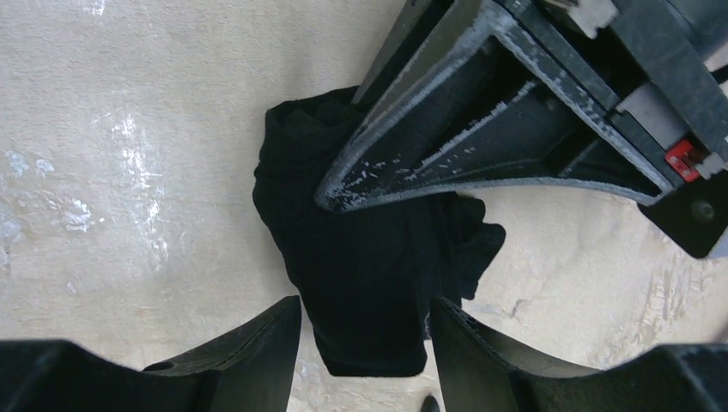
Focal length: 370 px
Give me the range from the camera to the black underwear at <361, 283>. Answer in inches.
5.8 in
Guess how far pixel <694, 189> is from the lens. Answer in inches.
5.8 in
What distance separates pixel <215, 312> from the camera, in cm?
17.0 cm
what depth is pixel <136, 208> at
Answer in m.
0.148 m
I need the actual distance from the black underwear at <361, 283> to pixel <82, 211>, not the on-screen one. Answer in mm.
113 mm
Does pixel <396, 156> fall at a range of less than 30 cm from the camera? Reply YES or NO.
YES
